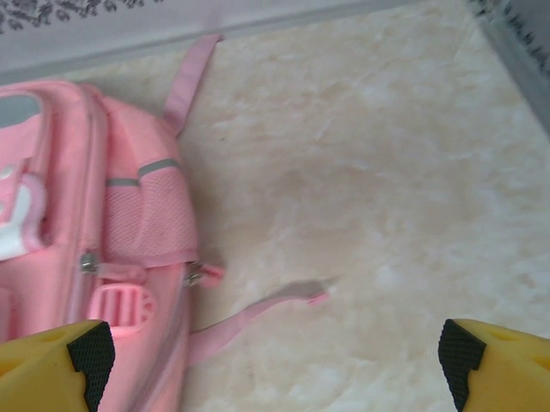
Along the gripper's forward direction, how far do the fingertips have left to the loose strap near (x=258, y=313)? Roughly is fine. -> 0.15 m
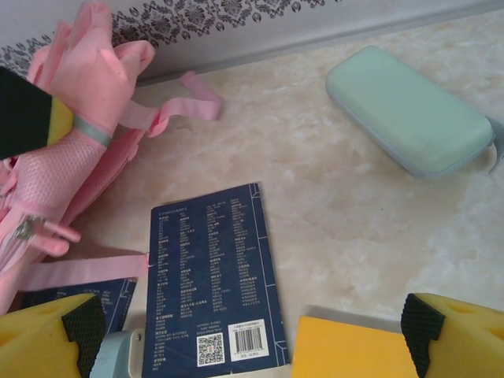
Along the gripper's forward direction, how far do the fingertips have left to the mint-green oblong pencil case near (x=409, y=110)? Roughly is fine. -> 0.23 m
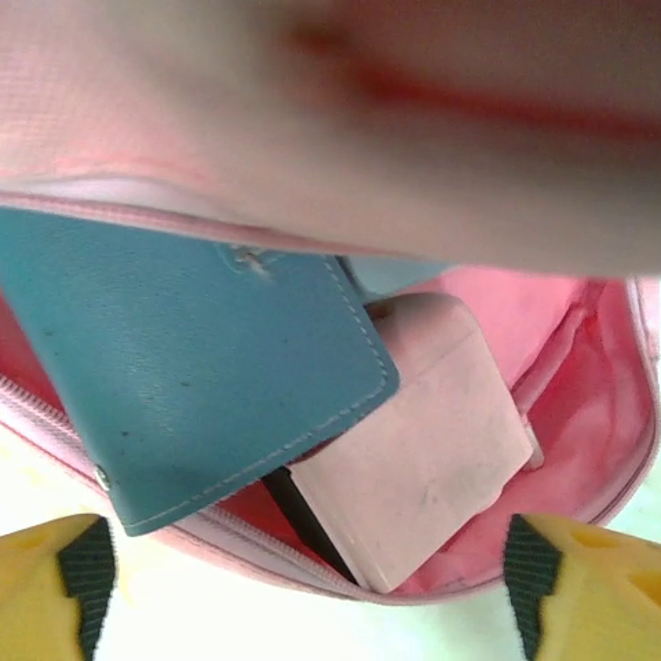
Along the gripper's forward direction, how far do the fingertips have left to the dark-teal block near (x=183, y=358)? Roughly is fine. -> 0.04 m
